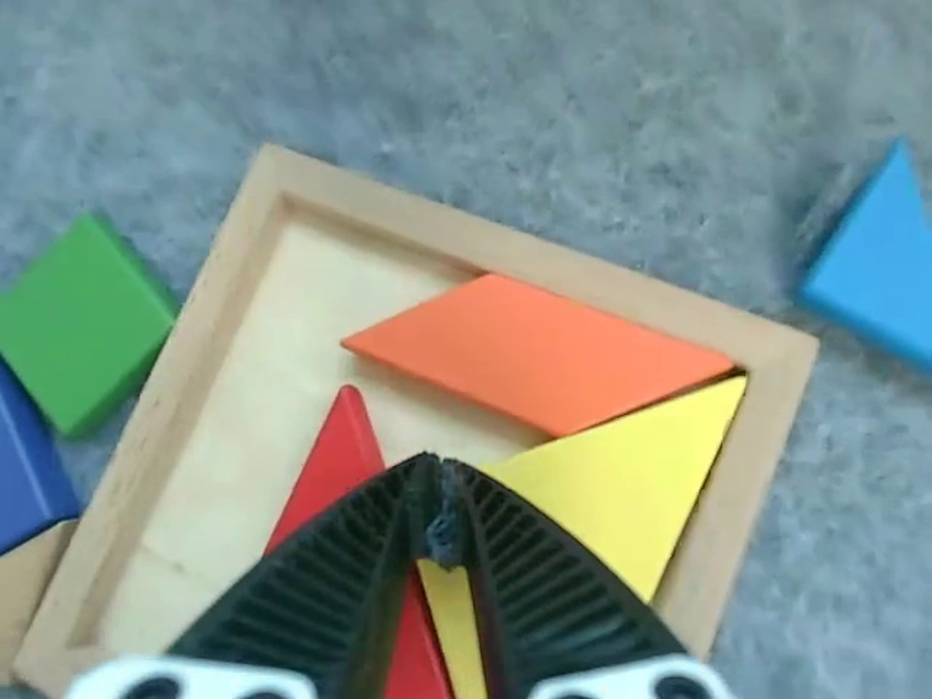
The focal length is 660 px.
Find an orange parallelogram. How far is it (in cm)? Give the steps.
Position in the image: (539, 356)
Edges: (515, 418), (558, 296)
Apparent size = √((558 − 515)² + (418 − 296)²) = 129 px
True size ≈ 2.8 cm
Distance from the camera = focal length × true size ÷ apparent size = 660 × 2.8 ÷ 129 = 14.3 cm
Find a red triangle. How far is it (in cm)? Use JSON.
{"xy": [340, 466], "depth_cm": 14.4}
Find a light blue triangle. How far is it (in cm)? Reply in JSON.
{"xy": [874, 262], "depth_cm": 13.3}
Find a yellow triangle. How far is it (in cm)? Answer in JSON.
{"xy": [641, 481], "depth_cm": 13.5}
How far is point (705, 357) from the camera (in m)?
0.138
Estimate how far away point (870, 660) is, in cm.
12.8
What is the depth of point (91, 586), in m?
0.152
